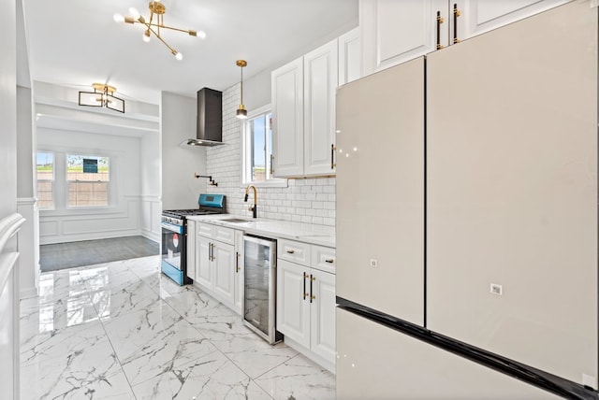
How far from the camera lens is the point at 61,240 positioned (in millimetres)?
6805

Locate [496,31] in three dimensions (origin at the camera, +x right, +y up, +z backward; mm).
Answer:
(665, 570, -979)

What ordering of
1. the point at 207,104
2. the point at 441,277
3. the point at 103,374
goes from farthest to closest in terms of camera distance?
the point at 207,104, the point at 103,374, the point at 441,277

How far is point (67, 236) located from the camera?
689 cm

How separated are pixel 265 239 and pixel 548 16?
2070 millimetres

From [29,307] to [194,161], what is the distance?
8.72ft

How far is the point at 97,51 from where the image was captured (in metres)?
3.24

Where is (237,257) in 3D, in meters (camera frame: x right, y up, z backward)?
(-0.60, -0.56, -2.80)

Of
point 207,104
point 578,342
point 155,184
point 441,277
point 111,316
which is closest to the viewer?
point 578,342

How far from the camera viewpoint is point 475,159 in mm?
1018

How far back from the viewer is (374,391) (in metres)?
1.29

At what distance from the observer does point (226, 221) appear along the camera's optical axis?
11.0 feet

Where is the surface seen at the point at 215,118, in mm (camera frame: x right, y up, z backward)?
(-1250, 1222, -4328)

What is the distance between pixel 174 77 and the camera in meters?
3.88

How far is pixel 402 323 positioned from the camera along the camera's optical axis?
1.23 meters

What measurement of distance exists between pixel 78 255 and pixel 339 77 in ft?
19.3

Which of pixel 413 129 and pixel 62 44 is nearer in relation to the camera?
pixel 413 129

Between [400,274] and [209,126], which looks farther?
[209,126]

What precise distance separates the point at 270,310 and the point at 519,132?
6.68 ft

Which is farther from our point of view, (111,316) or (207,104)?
(207,104)

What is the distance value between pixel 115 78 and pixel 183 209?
6.72ft

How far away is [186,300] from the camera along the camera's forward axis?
331cm

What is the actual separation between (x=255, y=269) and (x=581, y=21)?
2.38 metres
